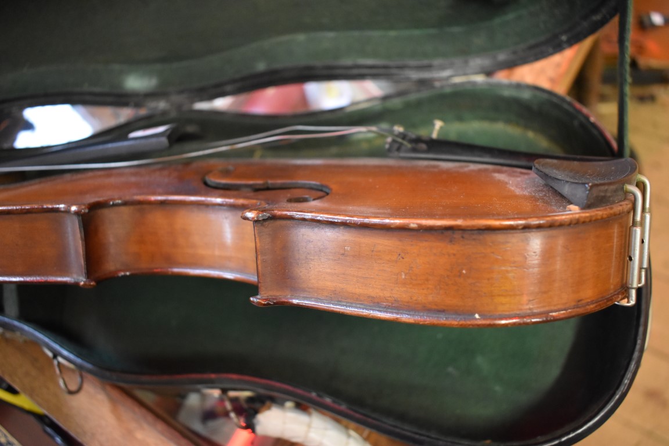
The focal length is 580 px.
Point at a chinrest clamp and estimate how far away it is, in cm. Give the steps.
Pixel: (637, 238)
Opposite edges: (632, 305), (643, 176)
Size in the image = √((643 - 632)² + (305 - 176)²) = 129 px
True size ≈ 4.1 cm
Depth = focal length · true size / size in the image = 580 · 4.1 / 129 = 18.4 cm
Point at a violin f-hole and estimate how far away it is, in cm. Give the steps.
Pixel: (265, 184)
Opposite edges: (205, 176), (328, 193)
Size in the image = √((328 - 205)² + (193 - 176)²) = 124 px
True size ≈ 5.3 cm
Depth = focal length · true size / size in the image = 580 · 5.3 / 124 = 24.8 cm
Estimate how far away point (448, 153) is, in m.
0.25
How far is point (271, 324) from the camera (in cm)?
30.1
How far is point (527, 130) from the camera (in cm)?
31.0
